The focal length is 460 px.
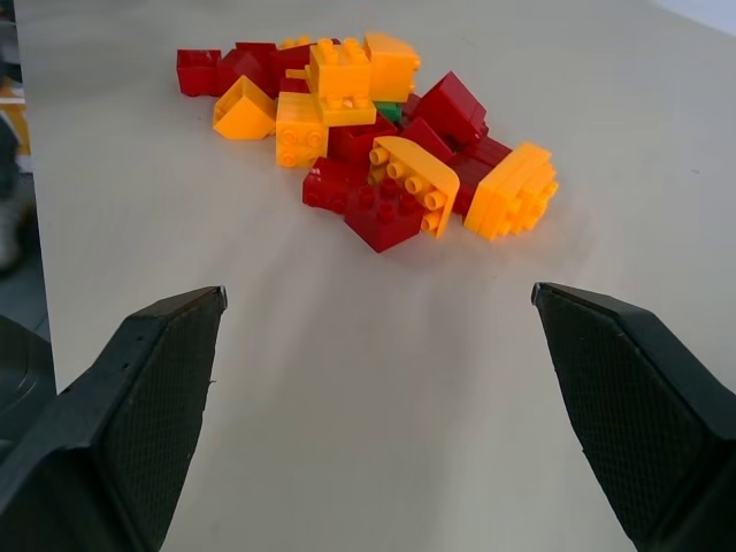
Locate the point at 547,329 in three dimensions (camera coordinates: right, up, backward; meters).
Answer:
(0.041, -0.012, -0.099)

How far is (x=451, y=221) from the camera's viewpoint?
0.267m

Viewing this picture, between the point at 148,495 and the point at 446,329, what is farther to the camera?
the point at 446,329

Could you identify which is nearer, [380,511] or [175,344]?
[175,344]

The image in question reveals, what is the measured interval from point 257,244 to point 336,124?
80 millimetres

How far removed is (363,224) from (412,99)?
0.109m

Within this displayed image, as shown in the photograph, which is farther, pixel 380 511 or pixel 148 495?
pixel 380 511

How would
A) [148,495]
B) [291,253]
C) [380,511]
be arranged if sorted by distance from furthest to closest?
[291,253] > [380,511] > [148,495]

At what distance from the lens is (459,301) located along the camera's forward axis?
0.230m

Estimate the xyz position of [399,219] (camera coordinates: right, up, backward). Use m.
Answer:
(0.019, 0.028, -0.230)

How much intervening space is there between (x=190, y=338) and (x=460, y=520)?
131mm

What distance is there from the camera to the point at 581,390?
0.083 m

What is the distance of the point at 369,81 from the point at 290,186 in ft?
0.247

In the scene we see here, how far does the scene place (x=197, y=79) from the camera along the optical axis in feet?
0.977

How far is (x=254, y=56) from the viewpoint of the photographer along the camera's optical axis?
0.303m

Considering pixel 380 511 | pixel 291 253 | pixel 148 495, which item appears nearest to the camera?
pixel 148 495

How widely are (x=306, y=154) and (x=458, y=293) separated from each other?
0.120 meters

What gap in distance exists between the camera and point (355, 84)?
0.251m

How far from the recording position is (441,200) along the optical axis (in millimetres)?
229

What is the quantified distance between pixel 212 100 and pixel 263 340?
0.204 meters

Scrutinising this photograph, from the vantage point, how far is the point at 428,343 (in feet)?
0.696

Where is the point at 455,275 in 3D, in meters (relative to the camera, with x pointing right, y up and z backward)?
(0.050, 0.000, -0.242)

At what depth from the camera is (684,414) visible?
60 mm
